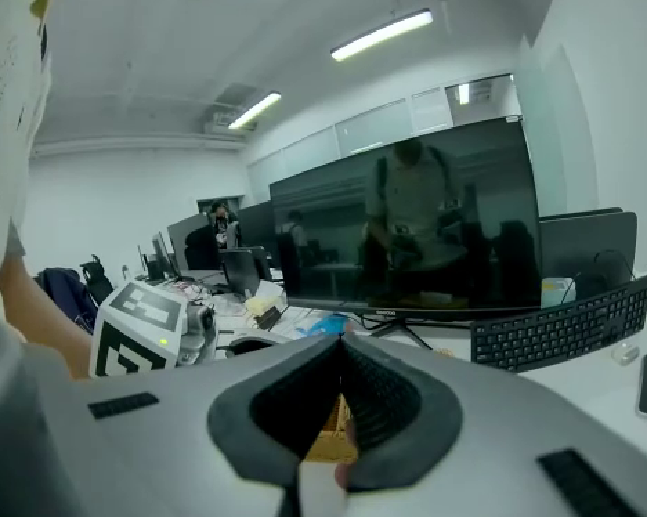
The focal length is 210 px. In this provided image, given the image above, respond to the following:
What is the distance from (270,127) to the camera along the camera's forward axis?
3333 mm

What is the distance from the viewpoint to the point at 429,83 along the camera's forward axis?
5.900 feet

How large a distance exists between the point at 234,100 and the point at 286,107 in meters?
0.995

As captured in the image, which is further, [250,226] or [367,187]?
[250,226]

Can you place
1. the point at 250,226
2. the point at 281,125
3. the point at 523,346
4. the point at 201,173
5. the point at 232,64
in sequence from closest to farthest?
1. the point at 523,346
2. the point at 250,226
3. the point at 232,64
4. the point at 281,125
5. the point at 201,173

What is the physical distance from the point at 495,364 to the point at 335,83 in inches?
135.59

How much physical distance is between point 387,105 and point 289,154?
181.8cm

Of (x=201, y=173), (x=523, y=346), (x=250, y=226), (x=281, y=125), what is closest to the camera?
(x=523, y=346)

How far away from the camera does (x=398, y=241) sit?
1.297 ft

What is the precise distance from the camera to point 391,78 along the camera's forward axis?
1994 millimetres

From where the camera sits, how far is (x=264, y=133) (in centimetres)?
344.5

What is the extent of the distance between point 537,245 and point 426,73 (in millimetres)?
2817

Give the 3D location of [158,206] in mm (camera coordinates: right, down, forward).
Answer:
(-2893, -806, 3106)

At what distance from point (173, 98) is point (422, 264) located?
392.2 cm

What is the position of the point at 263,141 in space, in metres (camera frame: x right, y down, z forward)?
(-1.183, -2.169, 3.528)

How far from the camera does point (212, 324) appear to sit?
188mm

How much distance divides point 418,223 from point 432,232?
0.032 metres

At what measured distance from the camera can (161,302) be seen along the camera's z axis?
15.4cm

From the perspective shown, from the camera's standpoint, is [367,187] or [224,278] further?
[224,278]

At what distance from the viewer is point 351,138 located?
2.628 meters

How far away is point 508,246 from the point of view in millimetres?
281

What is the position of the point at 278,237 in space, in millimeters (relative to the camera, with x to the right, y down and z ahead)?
(-127, -59, 586)
